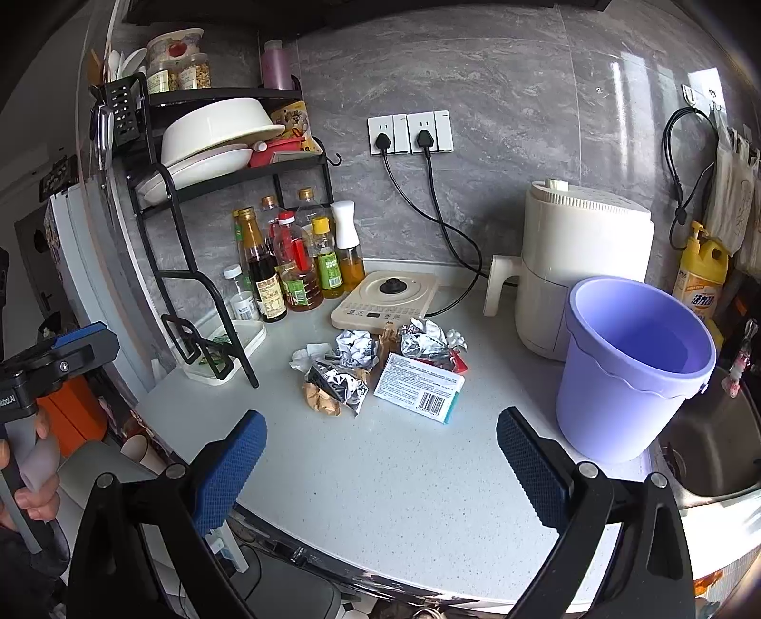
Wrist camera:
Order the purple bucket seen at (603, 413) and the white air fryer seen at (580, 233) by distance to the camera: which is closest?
Closer: the purple bucket
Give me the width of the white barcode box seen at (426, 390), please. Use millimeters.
Something like 63mm.
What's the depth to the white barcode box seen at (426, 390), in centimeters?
Maybe 36.0cm.
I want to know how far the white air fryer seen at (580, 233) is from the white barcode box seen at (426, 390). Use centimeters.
~28.4cm
